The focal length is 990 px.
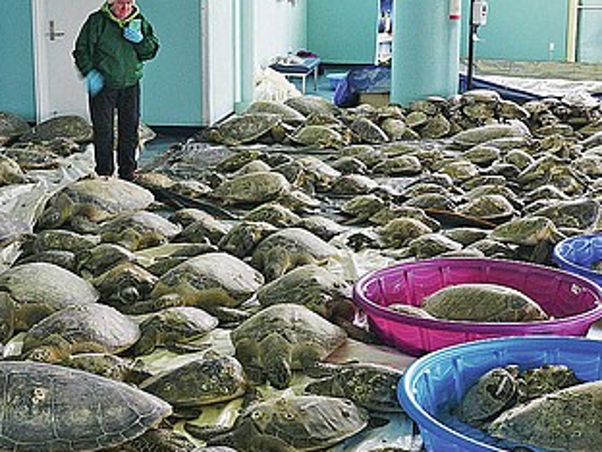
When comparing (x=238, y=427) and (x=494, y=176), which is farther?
(x=494, y=176)

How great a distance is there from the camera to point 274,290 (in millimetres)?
4491

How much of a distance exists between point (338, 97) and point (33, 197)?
6385 millimetres

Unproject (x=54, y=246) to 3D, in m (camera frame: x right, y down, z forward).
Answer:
(-1.30, 0.11, 5.37)

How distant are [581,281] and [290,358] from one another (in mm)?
1439

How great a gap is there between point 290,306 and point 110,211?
2.42 metres

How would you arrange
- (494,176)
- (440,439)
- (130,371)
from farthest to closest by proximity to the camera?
(494,176), (130,371), (440,439)

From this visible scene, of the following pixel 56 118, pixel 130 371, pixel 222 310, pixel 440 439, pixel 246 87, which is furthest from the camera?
pixel 246 87

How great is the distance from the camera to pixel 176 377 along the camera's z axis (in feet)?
11.4

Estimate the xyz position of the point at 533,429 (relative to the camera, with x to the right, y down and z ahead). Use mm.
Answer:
(686, 600, 2890)

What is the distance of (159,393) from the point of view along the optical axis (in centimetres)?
344

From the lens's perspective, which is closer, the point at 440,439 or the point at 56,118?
the point at 440,439

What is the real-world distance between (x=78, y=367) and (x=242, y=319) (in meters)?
0.96

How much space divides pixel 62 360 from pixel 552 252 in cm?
268

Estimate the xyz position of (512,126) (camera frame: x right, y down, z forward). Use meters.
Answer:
(2.00, -0.94, 9.25)

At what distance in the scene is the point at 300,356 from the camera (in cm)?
374

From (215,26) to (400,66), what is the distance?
234cm

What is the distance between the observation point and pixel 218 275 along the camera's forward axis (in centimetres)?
462

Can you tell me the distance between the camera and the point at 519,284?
14.8 ft

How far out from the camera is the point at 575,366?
3.41 metres

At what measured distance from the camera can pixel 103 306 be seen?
4193 millimetres

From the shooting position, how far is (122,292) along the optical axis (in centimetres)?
452
